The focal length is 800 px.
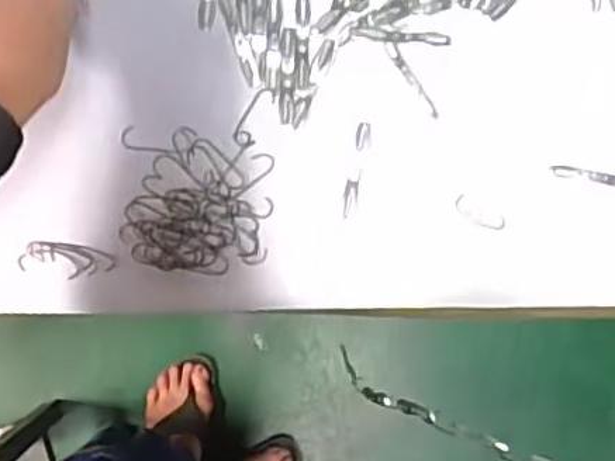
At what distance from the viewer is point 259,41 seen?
1.757 ft

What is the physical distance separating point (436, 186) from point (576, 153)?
0.101m

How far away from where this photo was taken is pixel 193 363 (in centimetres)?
125.9

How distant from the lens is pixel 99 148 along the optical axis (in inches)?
20.42

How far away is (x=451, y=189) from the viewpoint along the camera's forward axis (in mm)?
543

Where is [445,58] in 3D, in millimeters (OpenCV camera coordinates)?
(94, -118, 548)

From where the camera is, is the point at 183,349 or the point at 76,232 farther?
the point at 183,349

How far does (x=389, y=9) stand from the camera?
0.546 m

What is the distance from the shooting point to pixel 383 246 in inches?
21.17

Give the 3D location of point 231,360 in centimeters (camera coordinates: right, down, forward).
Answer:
(-12.2, 20.8, 128.8)

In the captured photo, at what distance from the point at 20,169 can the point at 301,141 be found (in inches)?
7.10

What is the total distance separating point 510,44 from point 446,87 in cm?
5.5

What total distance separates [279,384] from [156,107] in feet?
2.771

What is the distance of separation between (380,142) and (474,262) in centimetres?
10.3

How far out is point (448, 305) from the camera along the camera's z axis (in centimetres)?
54.6

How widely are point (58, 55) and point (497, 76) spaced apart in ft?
0.962

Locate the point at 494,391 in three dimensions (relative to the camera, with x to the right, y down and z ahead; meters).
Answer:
(0.287, 0.247, 1.231)

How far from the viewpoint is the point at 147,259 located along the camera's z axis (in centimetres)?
51.3

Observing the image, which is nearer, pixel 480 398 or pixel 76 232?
pixel 76 232

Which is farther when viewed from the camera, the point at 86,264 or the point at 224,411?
the point at 224,411

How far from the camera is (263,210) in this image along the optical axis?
52.7cm
